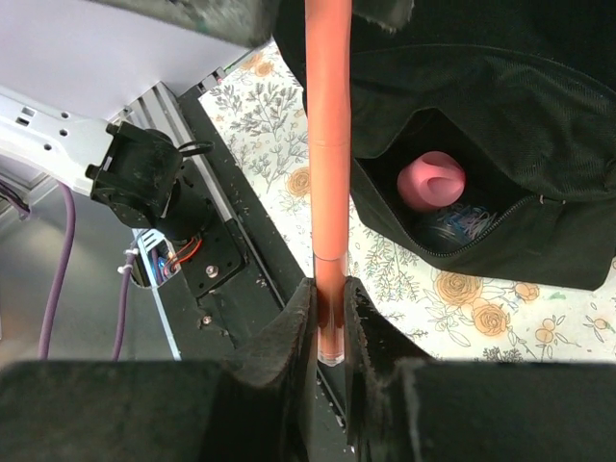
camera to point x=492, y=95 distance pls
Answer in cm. 22.7
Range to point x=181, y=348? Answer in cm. 45.3
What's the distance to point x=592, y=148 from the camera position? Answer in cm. 20.5
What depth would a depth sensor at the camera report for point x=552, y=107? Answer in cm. 21.5
